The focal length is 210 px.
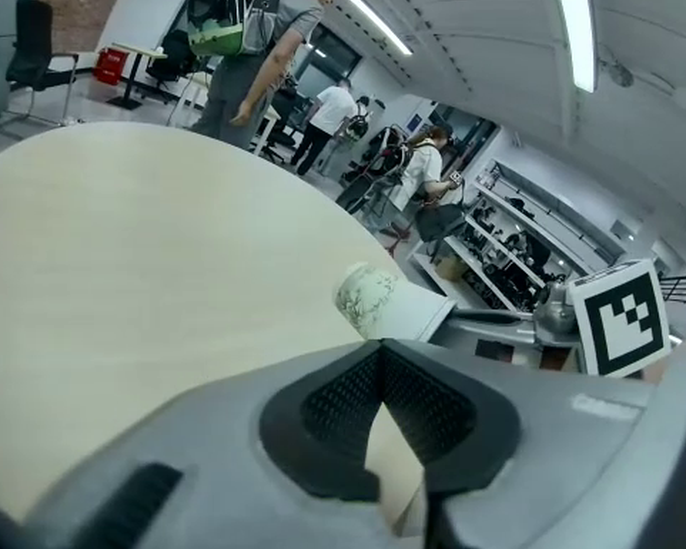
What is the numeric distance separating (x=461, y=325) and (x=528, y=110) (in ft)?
12.200

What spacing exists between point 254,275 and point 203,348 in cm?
14.5

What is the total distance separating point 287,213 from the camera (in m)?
0.550

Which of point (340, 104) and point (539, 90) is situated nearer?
point (539, 90)

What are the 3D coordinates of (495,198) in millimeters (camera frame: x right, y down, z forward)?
(1768, -842, 2015)

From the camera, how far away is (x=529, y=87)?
1377mm

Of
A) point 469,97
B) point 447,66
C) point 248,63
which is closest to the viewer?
point 248,63

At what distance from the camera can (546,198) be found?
5.778 feet

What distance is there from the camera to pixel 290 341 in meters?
0.297

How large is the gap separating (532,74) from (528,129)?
97.6 centimetres

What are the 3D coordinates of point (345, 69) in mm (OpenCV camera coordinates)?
(-98, -4314, 3351)

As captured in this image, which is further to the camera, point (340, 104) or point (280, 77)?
point (340, 104)

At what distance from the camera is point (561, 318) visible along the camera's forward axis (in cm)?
11.7

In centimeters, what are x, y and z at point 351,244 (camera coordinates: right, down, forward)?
(2.4, -8.7, 62.6)

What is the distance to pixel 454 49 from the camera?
1669 mm

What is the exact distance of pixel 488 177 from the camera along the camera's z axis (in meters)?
2.136

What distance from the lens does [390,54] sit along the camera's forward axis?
290.2cm

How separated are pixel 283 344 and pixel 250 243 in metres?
0.205

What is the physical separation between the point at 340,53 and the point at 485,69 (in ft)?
10.143

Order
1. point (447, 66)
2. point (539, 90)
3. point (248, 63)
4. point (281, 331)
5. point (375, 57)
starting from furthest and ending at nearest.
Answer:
point (375, 57) > point (447, 66) > point (539, 90) > point (248, 63) > point (281, 331)

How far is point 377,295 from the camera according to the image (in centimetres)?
16.9

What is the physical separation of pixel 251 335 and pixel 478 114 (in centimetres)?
445.8

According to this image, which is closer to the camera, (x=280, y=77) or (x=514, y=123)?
(x=280, y=77)
